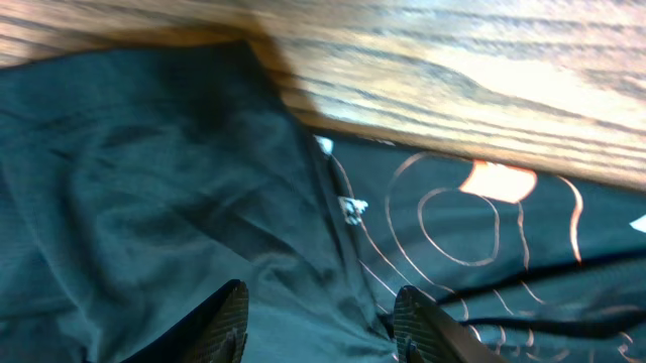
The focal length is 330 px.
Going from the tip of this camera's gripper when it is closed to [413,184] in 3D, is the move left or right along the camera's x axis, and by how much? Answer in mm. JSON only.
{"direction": "right", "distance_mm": 37}

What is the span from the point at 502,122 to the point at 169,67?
0.383ft

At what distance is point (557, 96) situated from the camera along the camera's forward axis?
0.112m

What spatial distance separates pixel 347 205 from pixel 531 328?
0.407 ft

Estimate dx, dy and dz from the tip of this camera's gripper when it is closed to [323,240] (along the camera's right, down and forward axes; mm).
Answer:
(1, -9, 43)

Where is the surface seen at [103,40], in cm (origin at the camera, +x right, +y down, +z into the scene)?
(-7.1, -4.6, 10.5)

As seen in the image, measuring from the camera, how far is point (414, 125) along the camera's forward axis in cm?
11.9

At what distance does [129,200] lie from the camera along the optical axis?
129mm

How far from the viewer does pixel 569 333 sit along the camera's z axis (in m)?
0.172

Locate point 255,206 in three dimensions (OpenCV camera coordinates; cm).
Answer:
(-2.7, 0.9, 13.0)

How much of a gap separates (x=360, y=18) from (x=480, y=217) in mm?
96

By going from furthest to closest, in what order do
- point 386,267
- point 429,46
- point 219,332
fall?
point 386,267 → point 429,46 → point 219,332

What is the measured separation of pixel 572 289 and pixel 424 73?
0.428 feet

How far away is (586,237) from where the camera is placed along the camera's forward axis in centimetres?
14.5

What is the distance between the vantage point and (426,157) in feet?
0.411

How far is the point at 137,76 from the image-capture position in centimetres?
10.8

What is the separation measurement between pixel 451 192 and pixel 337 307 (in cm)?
7.4

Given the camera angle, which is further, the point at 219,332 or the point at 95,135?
the point at 95,135

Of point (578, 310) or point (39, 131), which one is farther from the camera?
point (578, 310)

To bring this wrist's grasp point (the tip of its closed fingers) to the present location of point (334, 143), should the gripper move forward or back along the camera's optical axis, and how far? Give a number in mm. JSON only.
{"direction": "forward", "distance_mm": 27}

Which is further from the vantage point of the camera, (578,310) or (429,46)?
(578,310)

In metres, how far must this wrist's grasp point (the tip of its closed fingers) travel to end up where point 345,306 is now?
0.065

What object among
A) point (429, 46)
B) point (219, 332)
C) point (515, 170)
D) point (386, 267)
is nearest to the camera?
point (219, 332)

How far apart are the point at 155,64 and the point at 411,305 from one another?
4.18 inches

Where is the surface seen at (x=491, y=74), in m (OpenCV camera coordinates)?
(0.055, -0.036, 0.108)

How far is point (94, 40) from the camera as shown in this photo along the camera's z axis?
10.5cm

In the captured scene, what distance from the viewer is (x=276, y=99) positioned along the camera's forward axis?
11.2 cm
